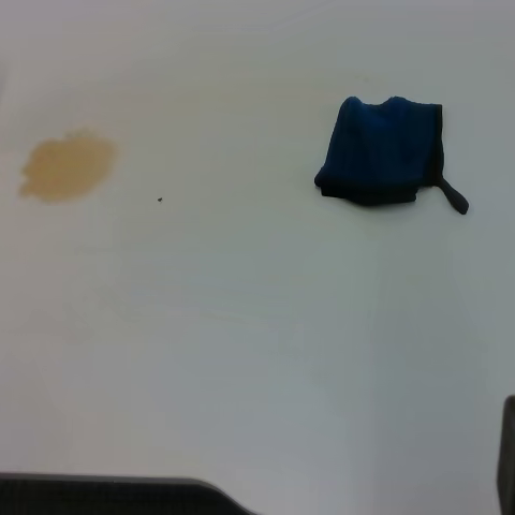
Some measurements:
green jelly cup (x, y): Not in the image.
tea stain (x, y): 67,165
